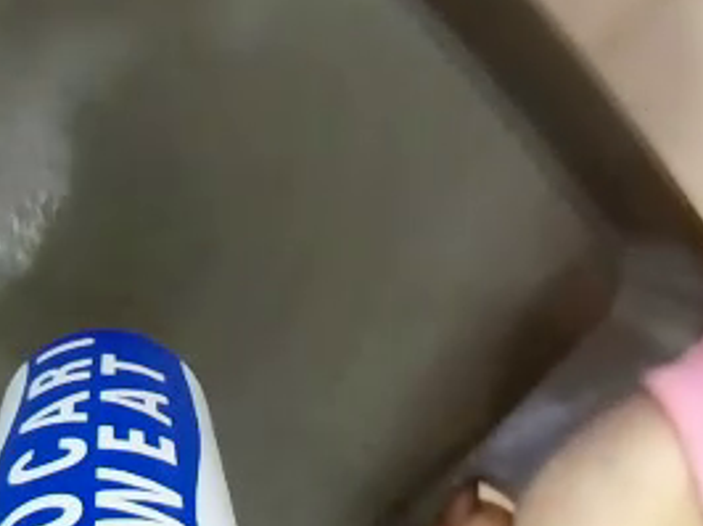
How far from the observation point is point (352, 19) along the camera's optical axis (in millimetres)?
281

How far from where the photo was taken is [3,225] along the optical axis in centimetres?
27.2

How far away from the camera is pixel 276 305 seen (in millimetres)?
300

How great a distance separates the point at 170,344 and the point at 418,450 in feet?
0.31

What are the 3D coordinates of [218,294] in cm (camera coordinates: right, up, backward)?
(-4.1, -1.0, -29.4)

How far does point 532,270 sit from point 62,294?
5.98 inches

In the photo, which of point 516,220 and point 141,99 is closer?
point 141,99

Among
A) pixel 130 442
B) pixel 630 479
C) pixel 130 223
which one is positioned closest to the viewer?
pixel 130 442

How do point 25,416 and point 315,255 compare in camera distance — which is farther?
point 315,255

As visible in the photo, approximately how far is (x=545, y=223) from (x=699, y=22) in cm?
22.1

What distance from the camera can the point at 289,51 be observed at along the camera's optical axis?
28.0cm

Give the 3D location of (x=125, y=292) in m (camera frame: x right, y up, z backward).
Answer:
(-0.069, -0.008, -0.287)

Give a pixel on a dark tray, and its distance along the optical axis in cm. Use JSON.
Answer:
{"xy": [130, 77], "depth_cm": 27.1}

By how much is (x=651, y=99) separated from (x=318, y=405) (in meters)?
0.26

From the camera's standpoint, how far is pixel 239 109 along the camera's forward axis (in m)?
0.28

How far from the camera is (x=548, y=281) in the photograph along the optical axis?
31.8 cm

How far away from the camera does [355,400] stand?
314 millimetres

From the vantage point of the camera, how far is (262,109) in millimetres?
282
